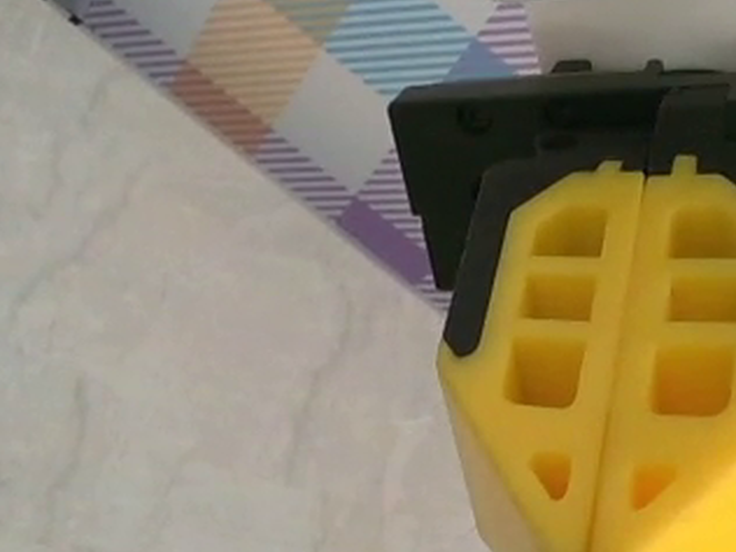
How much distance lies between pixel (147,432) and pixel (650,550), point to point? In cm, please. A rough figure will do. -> 45cm
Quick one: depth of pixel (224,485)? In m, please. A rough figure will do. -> 0.52m
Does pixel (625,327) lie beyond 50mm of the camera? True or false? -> true
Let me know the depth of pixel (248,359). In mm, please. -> 586mm
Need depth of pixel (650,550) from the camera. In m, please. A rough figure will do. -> 0.10m
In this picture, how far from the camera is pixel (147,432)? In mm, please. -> 519mm
